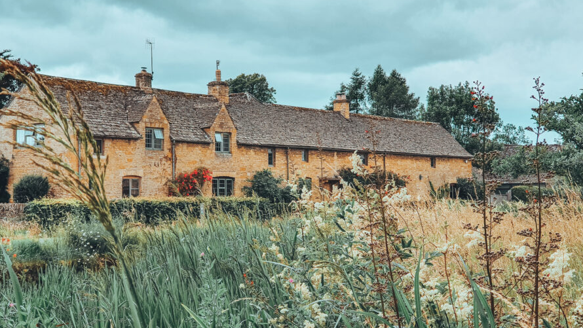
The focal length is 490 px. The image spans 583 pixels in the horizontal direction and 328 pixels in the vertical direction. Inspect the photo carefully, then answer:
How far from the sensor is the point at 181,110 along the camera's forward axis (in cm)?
2925

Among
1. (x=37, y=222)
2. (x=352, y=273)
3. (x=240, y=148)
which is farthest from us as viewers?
(x=240, y=148)

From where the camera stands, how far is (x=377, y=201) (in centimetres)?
280

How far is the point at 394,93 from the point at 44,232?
4695 cm

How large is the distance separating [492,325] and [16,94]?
1.69 meters

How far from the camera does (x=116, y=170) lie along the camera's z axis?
24.6m

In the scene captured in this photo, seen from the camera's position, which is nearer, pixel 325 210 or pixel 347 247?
pixel 347 247

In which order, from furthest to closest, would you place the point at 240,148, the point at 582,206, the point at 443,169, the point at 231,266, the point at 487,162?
1. the point at 443,169
2. the point at 240,148
3. the point at 582,206
4. the point at 231,266
5. the point at 487,162

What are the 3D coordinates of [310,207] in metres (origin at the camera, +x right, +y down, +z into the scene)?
(0.16, 0.39, 4.32)

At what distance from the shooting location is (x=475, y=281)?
2.17 metres

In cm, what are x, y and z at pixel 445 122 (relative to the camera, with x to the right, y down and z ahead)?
(1637, -440, 5213)

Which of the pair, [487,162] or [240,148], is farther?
[240,148]

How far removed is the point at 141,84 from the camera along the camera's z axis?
98.3ft

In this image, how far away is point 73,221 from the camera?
11.2 metres

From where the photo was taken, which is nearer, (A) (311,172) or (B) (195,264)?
(B) (195,264)

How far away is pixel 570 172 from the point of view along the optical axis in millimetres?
18392

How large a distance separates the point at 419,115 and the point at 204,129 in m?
33.5

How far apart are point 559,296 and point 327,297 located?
1.22 m

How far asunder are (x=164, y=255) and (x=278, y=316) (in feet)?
8.76

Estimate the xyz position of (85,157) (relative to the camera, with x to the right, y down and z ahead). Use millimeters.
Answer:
(-426, -14, 1021)

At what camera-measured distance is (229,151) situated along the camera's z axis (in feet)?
94.2

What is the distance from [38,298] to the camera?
392 centimetres

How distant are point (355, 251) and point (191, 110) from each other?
2754cm
